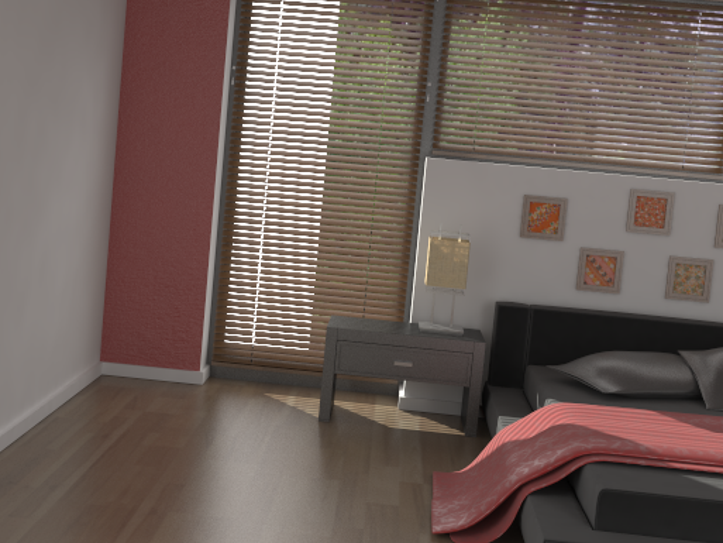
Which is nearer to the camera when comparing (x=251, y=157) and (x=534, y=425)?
(x=534, y=425)

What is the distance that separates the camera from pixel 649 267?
5.89 meters

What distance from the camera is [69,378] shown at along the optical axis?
555 centimetres

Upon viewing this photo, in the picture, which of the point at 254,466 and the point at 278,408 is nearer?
the point at 254,466

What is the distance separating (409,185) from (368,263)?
432mm

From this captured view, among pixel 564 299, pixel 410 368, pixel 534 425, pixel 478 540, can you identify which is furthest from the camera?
pixel 564 299

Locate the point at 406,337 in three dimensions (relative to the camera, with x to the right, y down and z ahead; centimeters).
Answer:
(20, 29, 551)

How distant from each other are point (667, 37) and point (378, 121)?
4.77ft

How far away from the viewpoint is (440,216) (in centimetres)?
590

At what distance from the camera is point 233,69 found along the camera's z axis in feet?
20.2

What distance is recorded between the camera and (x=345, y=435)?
535cm

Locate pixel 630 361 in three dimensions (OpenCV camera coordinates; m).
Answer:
(1.11, 0.37, 5.23)

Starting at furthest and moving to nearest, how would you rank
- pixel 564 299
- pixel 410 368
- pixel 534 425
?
pixel 564 299
pixel 410 368
pixel 534 425

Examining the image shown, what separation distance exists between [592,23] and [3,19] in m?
3.07

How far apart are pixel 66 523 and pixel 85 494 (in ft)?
1.05

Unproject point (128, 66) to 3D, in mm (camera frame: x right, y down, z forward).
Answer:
(-1122, -986, 5968)

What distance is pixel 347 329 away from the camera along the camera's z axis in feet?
18.1

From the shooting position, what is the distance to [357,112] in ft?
20.1

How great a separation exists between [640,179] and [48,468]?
3.03m

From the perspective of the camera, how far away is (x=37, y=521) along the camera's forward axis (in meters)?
3.81

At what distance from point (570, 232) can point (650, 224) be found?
14.5 inches

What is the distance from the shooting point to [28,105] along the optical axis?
4.53 m

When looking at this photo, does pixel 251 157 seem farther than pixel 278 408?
Yes
